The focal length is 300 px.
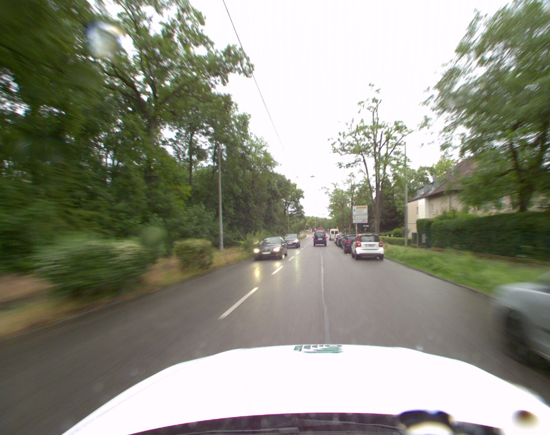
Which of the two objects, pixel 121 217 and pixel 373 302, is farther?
pixel 121 217

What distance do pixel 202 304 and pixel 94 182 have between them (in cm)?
1640

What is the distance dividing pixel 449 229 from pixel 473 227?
314 centimetres

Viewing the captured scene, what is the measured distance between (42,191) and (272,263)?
33.8 ft

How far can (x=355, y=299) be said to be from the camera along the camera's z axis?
646cm

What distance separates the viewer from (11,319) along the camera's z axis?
6.10 m

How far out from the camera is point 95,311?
7.40 metres

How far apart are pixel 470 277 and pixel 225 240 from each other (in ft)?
97.5

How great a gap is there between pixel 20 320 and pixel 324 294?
593cm

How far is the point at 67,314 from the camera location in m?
6.71

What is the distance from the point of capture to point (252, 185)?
45278 mm

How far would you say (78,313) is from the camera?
6844mm

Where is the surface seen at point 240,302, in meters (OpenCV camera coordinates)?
(-0.74, 1.87, 6.67)

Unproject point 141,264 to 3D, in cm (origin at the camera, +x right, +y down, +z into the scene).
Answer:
(-370, 134, 892)

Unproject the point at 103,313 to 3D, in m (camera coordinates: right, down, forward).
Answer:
(-4.04, 2.29, 7.65)

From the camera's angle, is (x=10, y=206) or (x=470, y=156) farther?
(x=470, y=156)

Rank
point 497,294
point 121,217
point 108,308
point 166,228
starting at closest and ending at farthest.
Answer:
point 497,294 < point 108,308 < point 121,217 < point 166,228

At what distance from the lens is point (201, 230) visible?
1088 inches

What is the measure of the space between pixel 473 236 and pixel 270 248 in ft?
39.5

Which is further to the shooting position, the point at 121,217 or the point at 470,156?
the point at 121,217

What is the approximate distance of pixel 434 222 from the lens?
20.8m

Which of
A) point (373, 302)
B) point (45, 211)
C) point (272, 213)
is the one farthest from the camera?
point (272, 213)

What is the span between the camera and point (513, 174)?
14633 millimetres
